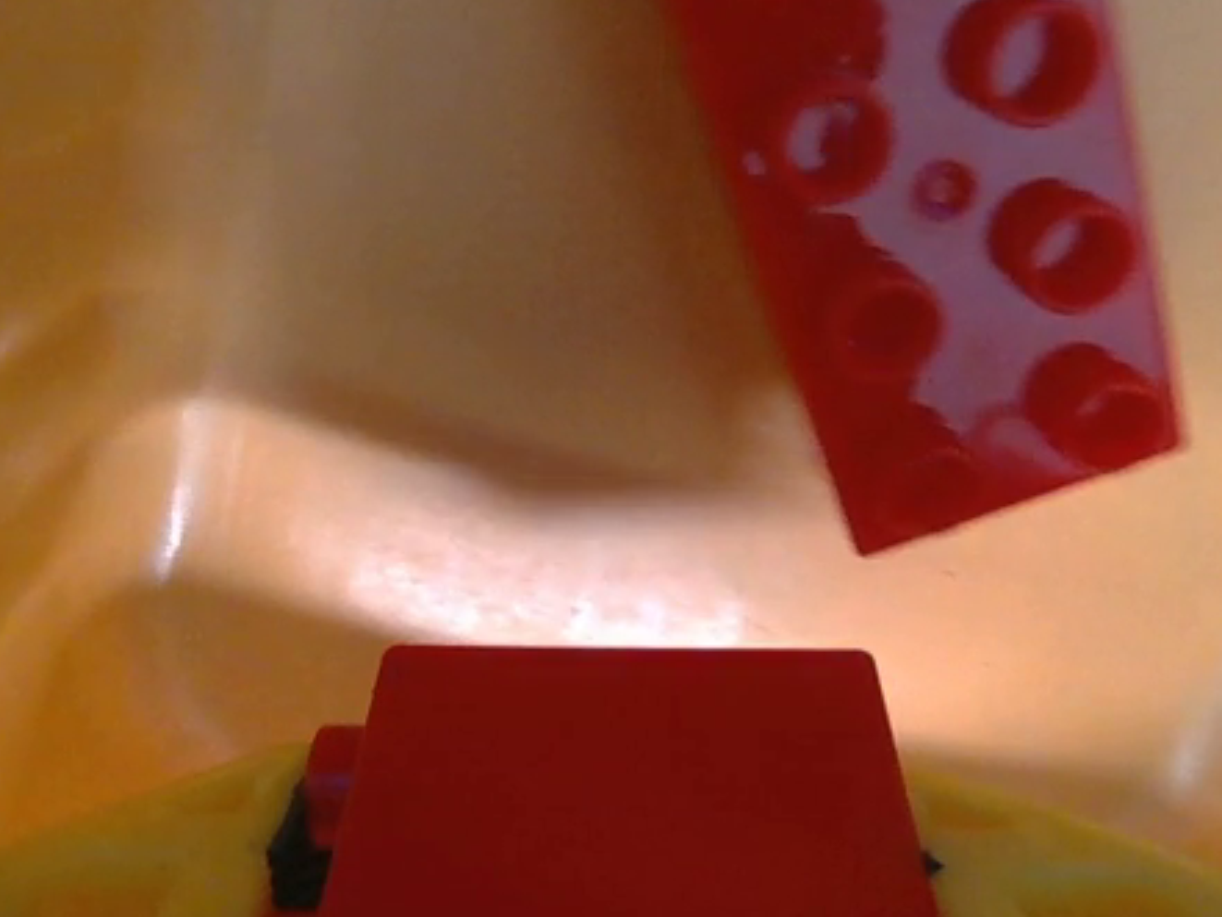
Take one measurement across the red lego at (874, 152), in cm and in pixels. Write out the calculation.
Real span ~ 3.1 cm
Endpoints: (734, 198), (1119, 74)
Span in pixels = sqrt((1119 - 734)**2 + (198 - 74)**2) = 404 px
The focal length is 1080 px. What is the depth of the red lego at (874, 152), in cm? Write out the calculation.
Distance from the camera = focal length * real span / span in pixels = 1080 * 3.1 / 404 = 8.3 cm
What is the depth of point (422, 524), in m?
0.120
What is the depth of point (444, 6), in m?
0.097
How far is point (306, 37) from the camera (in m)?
0.097
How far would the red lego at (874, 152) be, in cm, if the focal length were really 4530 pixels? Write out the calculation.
Distance from the camera = focal length * real span / span in pixels = 4530 * 3.1 / 404 = 34.8 cm
